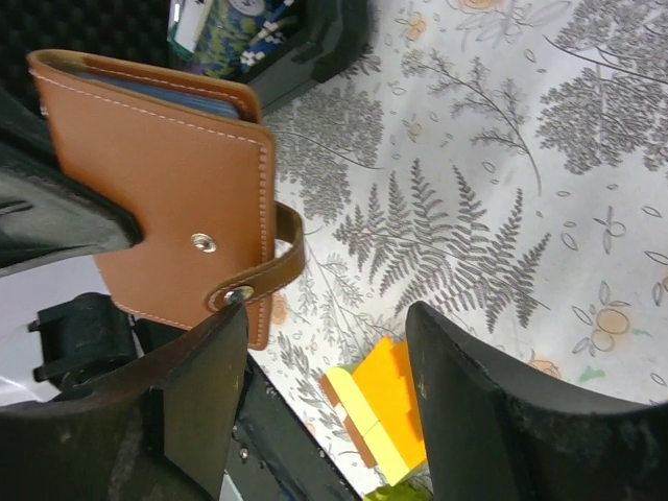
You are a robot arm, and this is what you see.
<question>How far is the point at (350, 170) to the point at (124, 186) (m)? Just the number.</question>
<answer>0.200</answer>
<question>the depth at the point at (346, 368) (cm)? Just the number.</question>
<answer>28.5</answer>
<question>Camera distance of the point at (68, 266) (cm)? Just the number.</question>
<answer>67.1</answer>
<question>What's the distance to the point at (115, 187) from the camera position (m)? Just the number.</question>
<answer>0.154</answer>
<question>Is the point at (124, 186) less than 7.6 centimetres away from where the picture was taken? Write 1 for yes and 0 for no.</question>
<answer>0</answer>
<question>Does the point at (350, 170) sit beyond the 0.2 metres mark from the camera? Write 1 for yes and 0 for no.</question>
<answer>1</answer>
